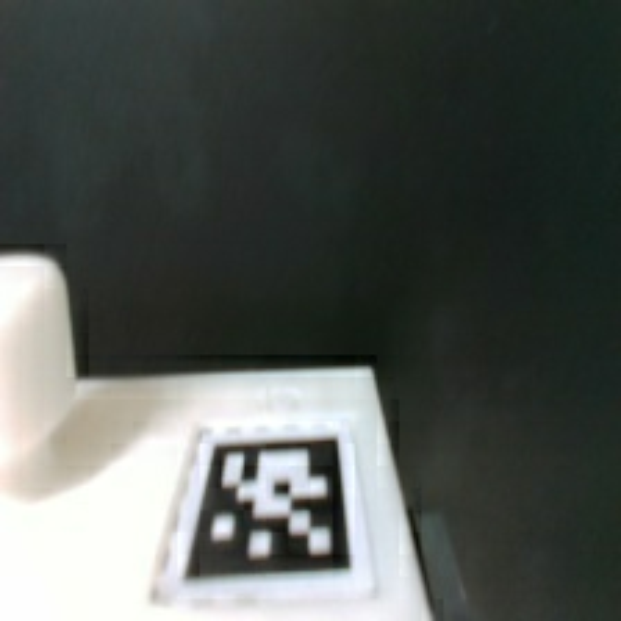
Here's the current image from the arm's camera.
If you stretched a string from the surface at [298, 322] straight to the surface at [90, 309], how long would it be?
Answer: approx. 0.049 m
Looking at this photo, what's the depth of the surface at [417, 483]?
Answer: approx. 0.109 m
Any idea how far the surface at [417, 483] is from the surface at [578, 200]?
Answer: approx. 0.052 m
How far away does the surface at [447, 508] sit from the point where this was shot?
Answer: approx. 0.110 m
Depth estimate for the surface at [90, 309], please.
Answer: approx. 0.103 m
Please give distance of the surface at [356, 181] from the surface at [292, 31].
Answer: approx. 0.023 m
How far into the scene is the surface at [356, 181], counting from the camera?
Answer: approx. 0.098 m
